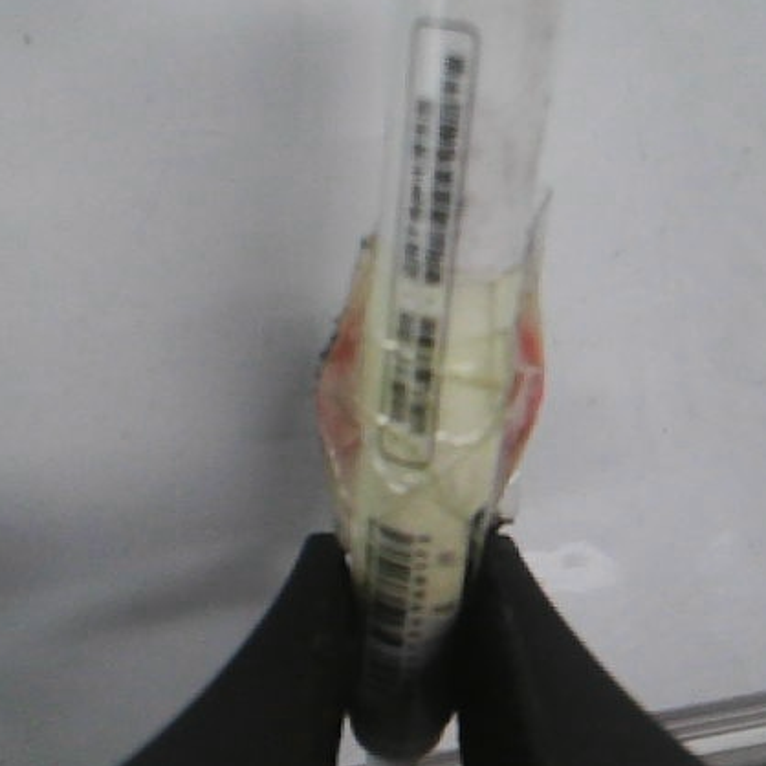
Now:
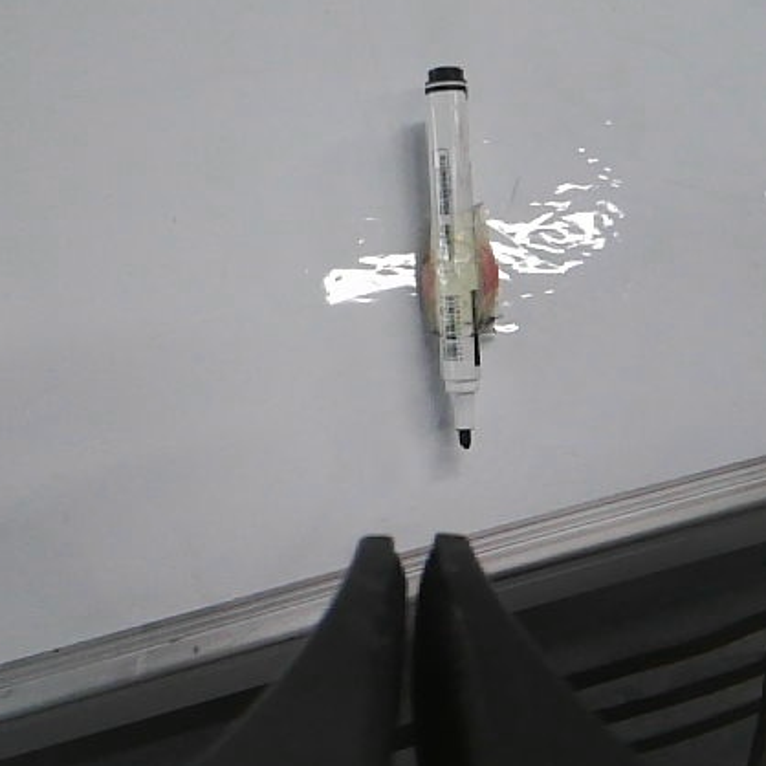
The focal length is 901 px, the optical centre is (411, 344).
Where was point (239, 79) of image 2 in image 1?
out of view
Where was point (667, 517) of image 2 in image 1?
out of view
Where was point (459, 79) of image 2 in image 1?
out of view
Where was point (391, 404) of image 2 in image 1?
hidden
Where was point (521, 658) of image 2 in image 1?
on the gripper
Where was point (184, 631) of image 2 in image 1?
out of view
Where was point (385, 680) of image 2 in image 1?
on the gripper
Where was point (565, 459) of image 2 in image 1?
out of view
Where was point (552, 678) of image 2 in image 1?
on the gripper
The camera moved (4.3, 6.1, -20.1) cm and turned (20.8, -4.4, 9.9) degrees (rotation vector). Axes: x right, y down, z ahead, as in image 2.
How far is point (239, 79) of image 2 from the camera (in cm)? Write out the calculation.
In image 1: out of view, so can't triangulate
Depth ≈ 33.0 cm
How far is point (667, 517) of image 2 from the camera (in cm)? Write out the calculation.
In image 1: out of view, so can't triangulate
Depth ≈ 35.9 cm
